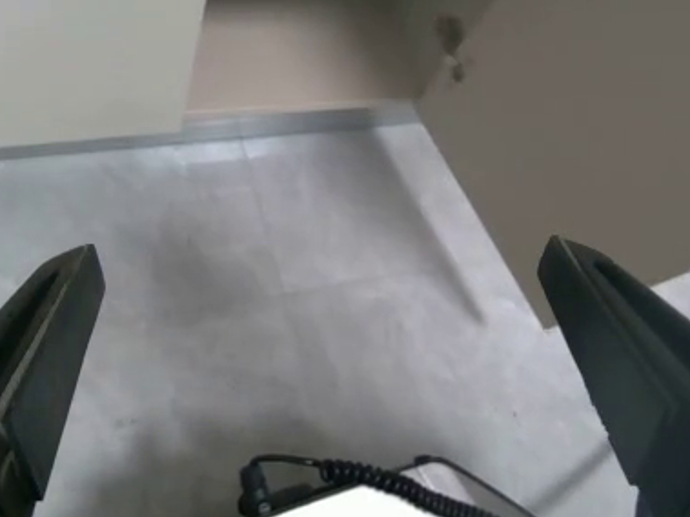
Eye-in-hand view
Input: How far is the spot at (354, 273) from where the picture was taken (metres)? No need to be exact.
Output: 0.94m.
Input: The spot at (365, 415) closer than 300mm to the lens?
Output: No.
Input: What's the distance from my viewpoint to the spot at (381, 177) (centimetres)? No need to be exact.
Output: 103cm.
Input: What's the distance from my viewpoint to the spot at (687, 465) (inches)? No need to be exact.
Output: 4in.
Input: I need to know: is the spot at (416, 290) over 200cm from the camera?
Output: No.
